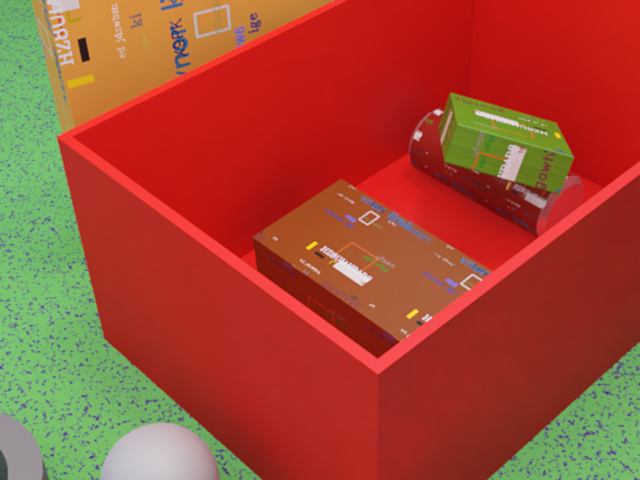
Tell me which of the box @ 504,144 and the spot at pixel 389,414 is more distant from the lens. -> It would be the box @ 504,144.
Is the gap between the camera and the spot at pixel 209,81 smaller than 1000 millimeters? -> yes
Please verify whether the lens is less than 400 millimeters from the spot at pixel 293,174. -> no
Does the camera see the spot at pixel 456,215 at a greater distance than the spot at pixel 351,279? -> yes
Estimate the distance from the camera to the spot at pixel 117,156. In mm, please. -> The camera is 643 millimeters from the spot at pixel 117,156.
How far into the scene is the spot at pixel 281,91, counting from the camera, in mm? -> I'd say 721 millimeters.
